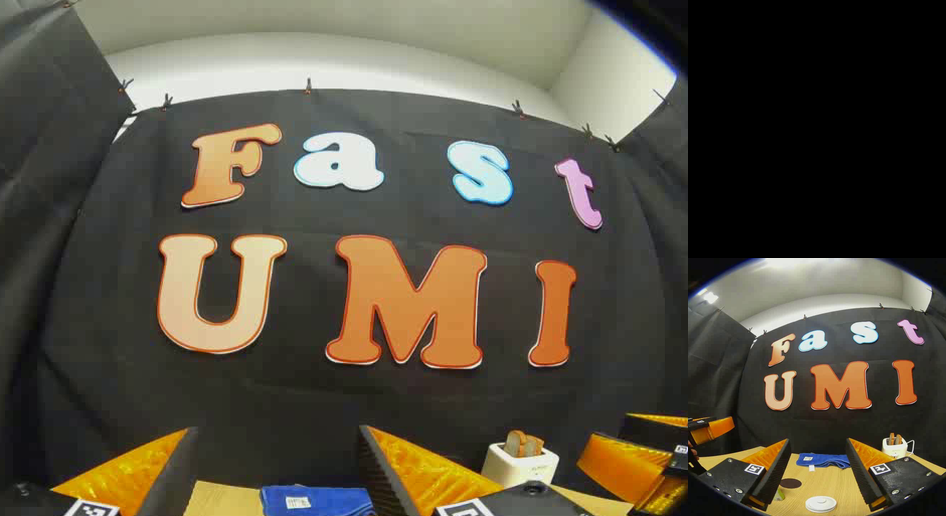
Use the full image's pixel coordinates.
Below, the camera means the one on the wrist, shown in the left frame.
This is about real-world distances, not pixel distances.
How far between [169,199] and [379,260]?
1.852 feet

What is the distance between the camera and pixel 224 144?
84.0 centimetres

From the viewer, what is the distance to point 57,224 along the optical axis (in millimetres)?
602

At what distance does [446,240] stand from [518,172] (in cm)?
41.2

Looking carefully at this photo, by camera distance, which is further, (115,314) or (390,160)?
(390,160)

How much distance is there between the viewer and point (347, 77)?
1077 mm

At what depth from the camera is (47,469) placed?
1.251 ft

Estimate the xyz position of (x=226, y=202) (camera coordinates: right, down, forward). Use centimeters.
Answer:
(-28.2, -16.1, 74.7)

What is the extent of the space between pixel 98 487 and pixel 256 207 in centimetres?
73.3

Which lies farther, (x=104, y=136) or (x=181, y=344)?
(x=104, y=136)

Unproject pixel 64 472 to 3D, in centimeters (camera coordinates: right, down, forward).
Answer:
(-69.1, 61.9, 40.1)

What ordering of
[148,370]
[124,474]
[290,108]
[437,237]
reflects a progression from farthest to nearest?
[290,108] → [437,237] → [148,370] → [124,474]

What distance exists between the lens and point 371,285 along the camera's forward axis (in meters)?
0.66

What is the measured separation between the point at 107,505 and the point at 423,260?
0.70 m

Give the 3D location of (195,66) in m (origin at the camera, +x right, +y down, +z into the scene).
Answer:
(-0.588, -1.015, 1.101)

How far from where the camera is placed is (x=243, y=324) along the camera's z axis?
61.4 cm

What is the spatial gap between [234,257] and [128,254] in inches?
11.07

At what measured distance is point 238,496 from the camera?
477mm

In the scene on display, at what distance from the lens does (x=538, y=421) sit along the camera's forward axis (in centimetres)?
58.9

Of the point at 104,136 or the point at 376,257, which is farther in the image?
the point at 104,136

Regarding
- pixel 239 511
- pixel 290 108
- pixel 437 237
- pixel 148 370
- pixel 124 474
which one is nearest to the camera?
pixel 124 474

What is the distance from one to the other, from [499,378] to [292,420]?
1.601 ft

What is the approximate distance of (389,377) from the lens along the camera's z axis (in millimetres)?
613
